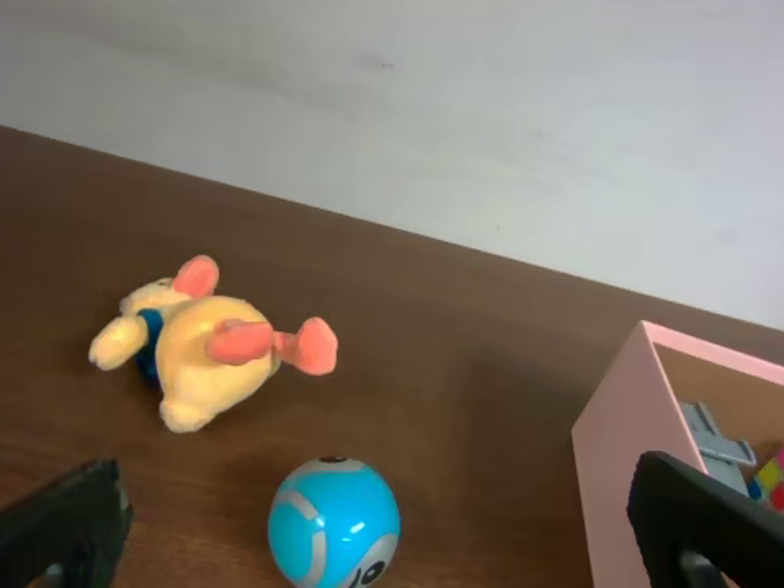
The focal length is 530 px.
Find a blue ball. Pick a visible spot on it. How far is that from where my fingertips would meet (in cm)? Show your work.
Where the fingertips would meet: at (380, 483), depth ≈ 9.5 cm
Blue ball: at (334, 512), depth ≈ 21.6 cm
Forward = object depth - fingertip depth = 21.6 - 9.5 = 12.1 cm
Right of the fingertips ≈ -2.0 cm
Down from the fingertips ≈ 5.5 cm
Straight-line distance = √(forward² + right² + down²) = √(12.1² + (-2.0)² + 5.5²) = 13.4 cm
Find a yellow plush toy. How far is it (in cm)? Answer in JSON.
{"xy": [203, 342], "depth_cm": 27.7}
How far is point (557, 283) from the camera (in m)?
0.60
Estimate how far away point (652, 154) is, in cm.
56.7
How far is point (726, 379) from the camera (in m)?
0.34
